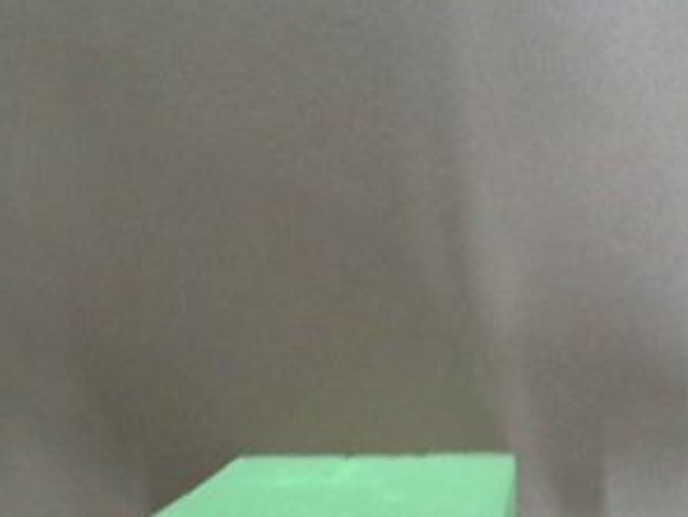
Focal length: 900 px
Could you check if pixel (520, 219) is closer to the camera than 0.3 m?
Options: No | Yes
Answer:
Yes
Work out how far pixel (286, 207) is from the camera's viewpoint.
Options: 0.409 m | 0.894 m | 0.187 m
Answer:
0.187 m
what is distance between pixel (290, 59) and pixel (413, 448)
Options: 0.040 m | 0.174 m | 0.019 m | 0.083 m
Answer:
0.083 m
